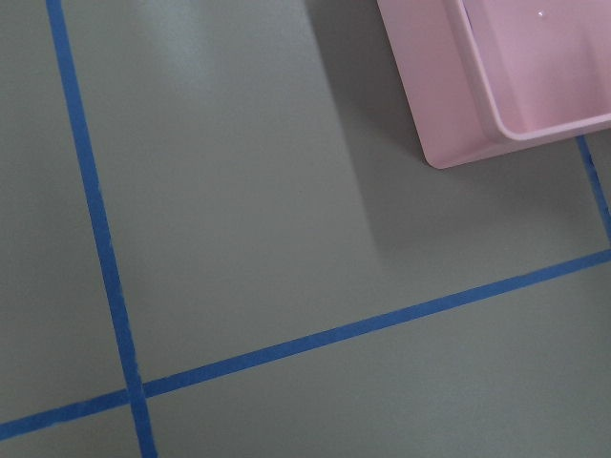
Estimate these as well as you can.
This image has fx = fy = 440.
<question>How far from the camera would you say point (299, 283) is? Report lengths in cm. Answer in JSON.</question>
<answer>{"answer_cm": 32.4}</answer>
<question>Tell me the distance from the viewpoint to point (505, 397). Report lengths in cm. Answer in JSON.</question>
<answer>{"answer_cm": 34.6}</answer>
<question>Camera distance of point (168, 269)? Report lengths in cm. Answer in JSON.</question>
<answer>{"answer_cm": 30.7}</answer>
